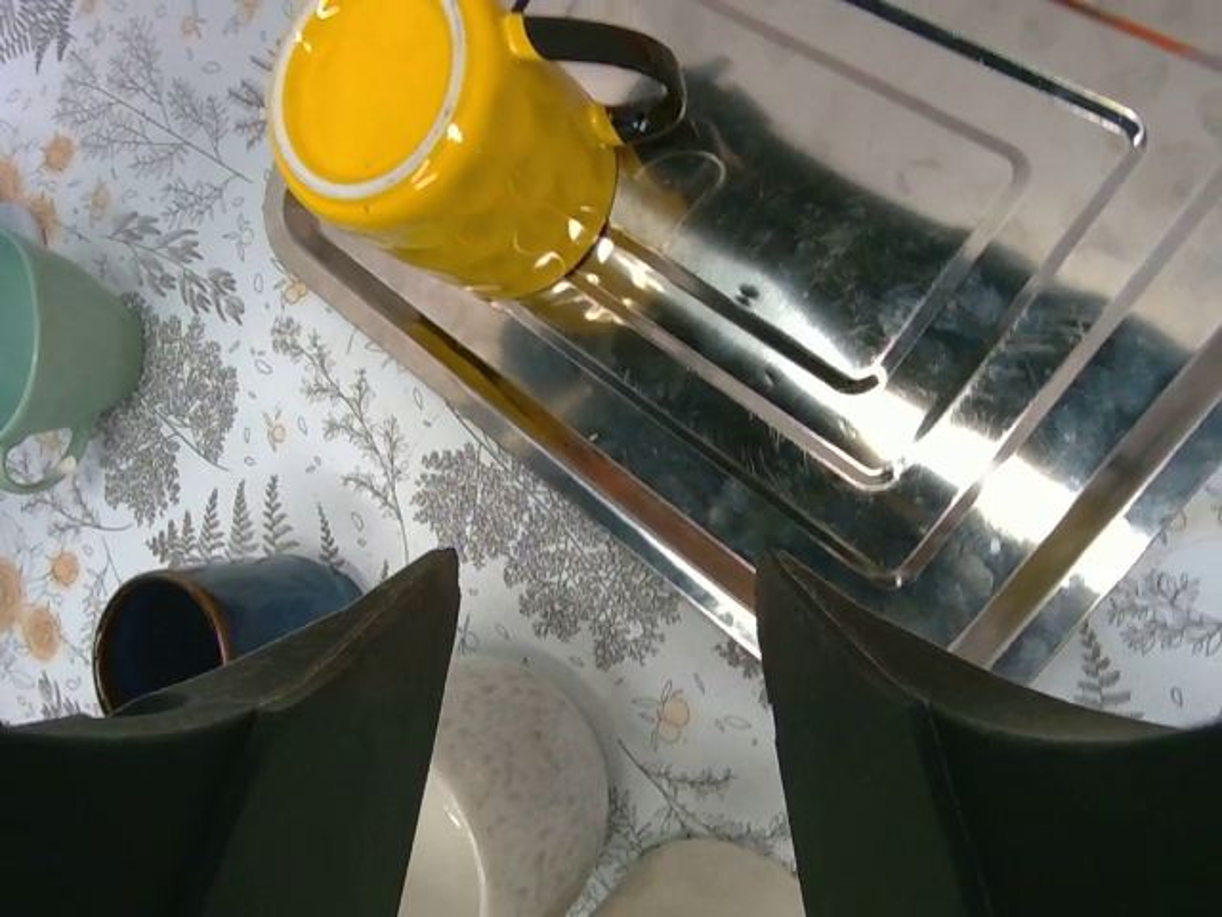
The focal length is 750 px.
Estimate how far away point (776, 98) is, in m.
0.255
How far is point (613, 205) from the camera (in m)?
0.276
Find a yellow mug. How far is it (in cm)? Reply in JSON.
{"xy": [430, 128], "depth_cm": 20.4}
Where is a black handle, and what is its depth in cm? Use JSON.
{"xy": [562, 39], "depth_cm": 21.0}
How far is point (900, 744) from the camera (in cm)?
7.3
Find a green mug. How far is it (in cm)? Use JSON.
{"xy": [69, 339], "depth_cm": 32.0}
